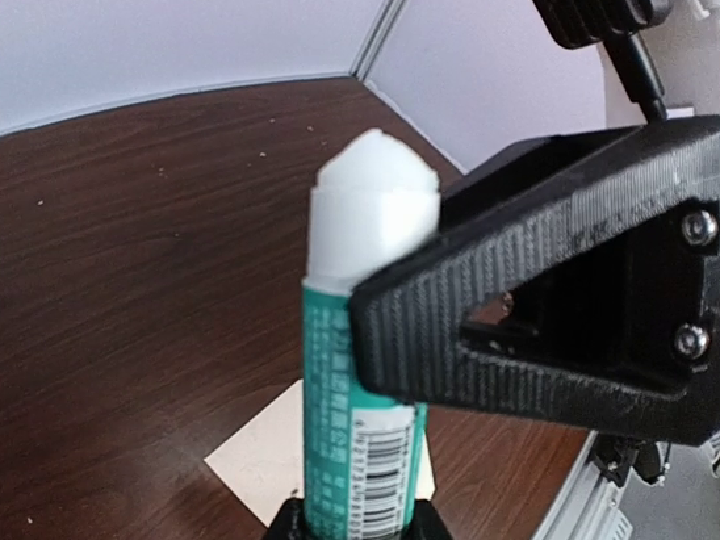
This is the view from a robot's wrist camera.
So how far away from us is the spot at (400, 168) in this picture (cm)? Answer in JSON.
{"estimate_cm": 6.6}
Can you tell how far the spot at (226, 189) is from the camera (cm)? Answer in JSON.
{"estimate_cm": 48.4}
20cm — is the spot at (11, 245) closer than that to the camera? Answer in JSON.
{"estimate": false}
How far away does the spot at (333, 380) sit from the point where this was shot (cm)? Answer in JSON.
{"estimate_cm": 6.8}
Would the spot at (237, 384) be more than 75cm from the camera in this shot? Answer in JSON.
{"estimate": false}
